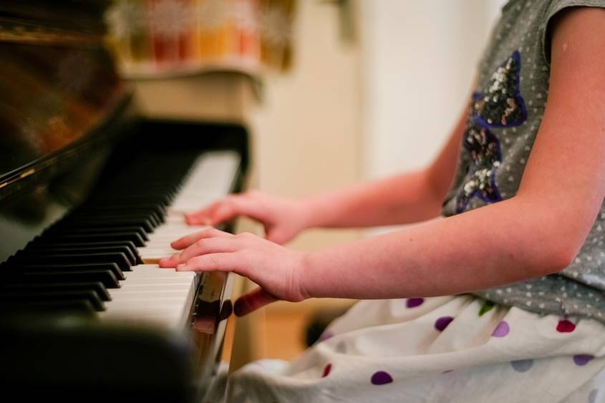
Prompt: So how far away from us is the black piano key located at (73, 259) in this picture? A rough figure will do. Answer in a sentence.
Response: The black piano key located at (73, 259) sits about 73 centimeters away.

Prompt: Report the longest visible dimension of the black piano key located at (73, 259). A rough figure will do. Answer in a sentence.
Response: It measures roughly 9 centimeters.

